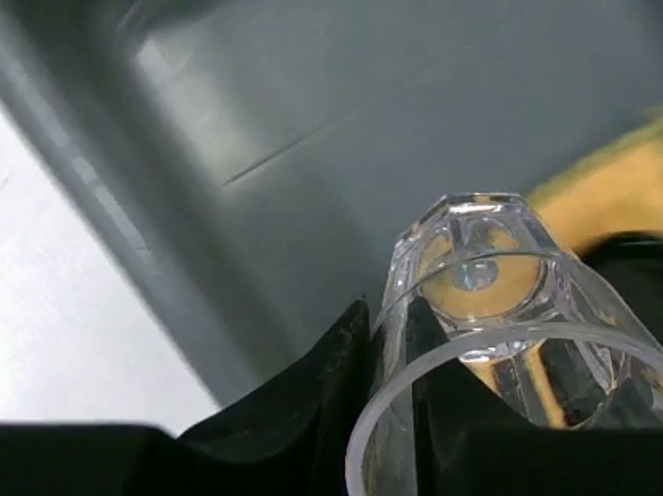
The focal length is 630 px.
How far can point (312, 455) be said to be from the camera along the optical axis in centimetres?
7.4

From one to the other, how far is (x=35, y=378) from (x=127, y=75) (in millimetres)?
165

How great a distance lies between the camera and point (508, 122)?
368 millimetres

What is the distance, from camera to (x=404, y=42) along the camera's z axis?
35.7 centimetres

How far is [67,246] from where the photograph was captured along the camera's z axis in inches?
13.59

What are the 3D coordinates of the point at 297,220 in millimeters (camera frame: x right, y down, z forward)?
(-18, -15, 355)

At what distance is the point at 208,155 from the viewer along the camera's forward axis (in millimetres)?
346

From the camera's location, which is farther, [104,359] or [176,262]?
[104,359]

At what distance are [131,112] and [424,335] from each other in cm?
26.2

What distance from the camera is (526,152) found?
1.216ft

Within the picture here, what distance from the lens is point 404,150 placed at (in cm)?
36.1

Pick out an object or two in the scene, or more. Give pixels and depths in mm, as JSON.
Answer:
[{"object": "plastic bin", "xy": [66, 153], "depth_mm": 207}, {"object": "square bamboo mat", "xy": [639, 184], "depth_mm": 374}, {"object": "small black plate", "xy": [639, 263], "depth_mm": 368}]

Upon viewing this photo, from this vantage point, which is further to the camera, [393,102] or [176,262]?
[393,102]

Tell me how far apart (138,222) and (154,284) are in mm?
21

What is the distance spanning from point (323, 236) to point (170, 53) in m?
0.127

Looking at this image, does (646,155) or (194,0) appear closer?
(194,0)

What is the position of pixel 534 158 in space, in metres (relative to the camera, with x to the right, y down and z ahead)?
(0.124, -0.055, 0.372)

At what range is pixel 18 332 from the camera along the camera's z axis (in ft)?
1.133
